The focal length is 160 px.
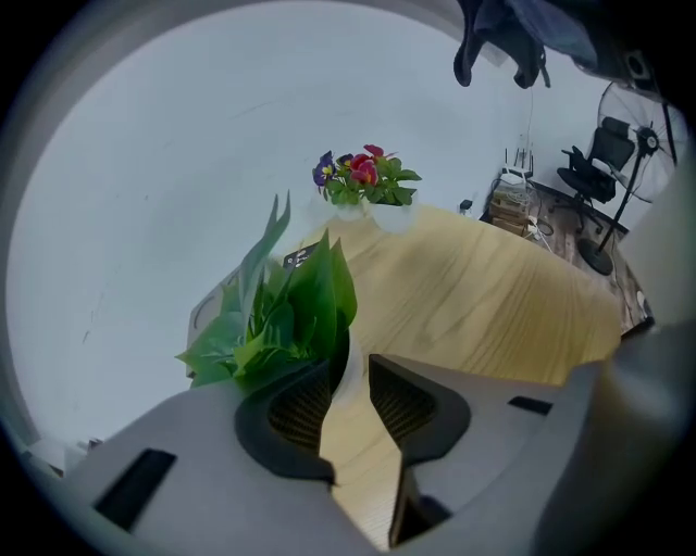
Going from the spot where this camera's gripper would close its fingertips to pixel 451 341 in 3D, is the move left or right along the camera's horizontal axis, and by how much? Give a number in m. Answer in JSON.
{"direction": "right", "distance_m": 0.118}

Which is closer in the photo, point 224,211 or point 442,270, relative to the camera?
point 442,270

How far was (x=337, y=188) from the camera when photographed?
0.291m

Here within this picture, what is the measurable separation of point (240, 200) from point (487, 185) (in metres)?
1.659

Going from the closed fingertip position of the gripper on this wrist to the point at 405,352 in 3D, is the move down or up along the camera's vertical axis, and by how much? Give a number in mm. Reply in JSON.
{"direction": "down", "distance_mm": 35}

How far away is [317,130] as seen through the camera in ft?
0.939

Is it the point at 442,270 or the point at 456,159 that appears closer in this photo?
the point at 442,270

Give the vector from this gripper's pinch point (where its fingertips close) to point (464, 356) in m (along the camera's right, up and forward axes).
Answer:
(0.129, -0.036, 0.046)

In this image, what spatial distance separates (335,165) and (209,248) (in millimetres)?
311

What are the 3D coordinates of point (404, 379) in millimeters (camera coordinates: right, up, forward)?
(28, -49, 71)

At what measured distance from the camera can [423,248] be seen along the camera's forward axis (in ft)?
0.859

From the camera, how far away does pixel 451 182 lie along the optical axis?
0.669 meters

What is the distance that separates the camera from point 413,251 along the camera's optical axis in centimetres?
26.6

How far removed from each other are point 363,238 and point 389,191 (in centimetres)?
11.2

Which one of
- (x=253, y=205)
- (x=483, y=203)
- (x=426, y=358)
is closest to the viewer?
(x=426, y=358)

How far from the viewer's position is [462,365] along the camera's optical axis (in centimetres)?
15.2

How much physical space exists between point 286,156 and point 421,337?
16.12 inches

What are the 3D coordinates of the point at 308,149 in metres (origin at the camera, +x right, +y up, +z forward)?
(-0.085, 0.289, 0.301)

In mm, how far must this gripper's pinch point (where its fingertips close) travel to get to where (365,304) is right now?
132

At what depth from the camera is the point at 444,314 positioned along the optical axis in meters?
0.192

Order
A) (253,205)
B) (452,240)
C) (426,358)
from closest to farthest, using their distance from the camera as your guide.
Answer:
(426,358), (452,240), (253,205)

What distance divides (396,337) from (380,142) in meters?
0.497

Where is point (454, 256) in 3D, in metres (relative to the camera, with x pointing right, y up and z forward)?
(0.170, 0.037, 0.232)

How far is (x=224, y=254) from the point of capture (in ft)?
1.022

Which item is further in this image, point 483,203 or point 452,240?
point 483,203

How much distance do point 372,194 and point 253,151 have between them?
0.820ft

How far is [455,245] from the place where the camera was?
9.54 inches
